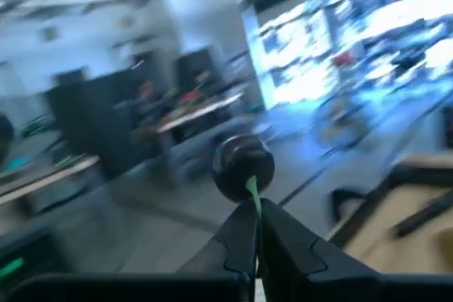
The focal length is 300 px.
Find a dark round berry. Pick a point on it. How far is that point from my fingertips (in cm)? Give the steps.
Where the fingertips would meet: pixel (260, 212), depth: about 11.0 cm
Dark round berry: pixel (243, 166), depth: about 10.6 cm
Forward = object depth - fingertip depth = 10.6 - 11.0 = -0.4 cm
Right of the fingertips: about -0.6 cm
Down from the fingertips: about -1.7 cm
Distance = sqrt(forward^2 + right^2 + down^2) = sqrt((-0.4)^2 + (-0.6)^2 + (-1.7)^2) = 1.8 cm
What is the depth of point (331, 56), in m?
4.262
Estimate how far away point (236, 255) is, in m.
0.064
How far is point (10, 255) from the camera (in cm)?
234.7
